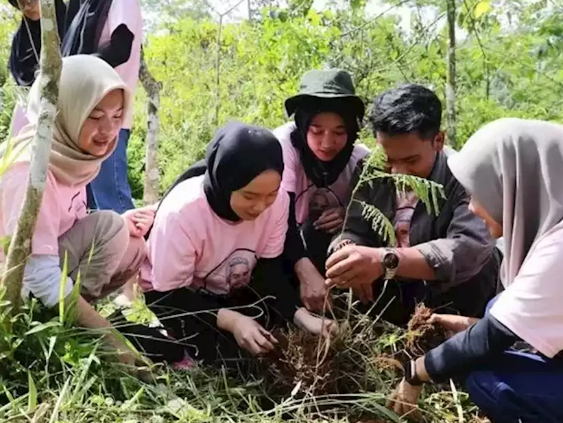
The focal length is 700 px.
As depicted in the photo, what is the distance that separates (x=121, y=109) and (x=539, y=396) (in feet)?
5.19

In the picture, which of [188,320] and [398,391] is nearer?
[398,391]

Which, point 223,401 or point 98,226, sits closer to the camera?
point 223,401

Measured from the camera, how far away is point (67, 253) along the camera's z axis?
2.38m

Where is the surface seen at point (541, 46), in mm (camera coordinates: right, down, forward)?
(3173, -2014, 8463)

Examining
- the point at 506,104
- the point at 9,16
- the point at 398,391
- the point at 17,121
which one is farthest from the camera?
the point at 506,104

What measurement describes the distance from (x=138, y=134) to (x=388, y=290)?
898 cm

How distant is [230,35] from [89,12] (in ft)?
20.2

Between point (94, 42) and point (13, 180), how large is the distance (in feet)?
5.45

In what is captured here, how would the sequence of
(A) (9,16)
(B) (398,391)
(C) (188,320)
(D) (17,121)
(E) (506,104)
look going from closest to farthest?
(B) (398,391) → (C) (188,320) → (D) (17,121) → (A) (9,16) → (E) (506,104)

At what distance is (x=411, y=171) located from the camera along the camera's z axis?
2.65 meters

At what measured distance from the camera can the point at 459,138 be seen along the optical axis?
8.28 metres

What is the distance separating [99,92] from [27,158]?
294 millimetres

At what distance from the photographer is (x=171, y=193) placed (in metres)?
2.55

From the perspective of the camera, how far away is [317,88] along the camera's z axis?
2866 mm

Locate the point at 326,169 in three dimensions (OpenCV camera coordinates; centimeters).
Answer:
(19, -18, 297)

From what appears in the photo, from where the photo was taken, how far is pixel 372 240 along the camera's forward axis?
108 inches

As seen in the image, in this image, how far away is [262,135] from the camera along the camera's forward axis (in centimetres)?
231

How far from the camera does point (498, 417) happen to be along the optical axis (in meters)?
1.87

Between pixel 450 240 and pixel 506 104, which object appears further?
pixel 506 104

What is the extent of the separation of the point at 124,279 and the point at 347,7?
4028 mm

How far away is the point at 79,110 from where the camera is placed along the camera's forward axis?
7.35ft

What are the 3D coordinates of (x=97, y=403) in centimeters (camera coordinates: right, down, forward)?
(-48, 50, 188)
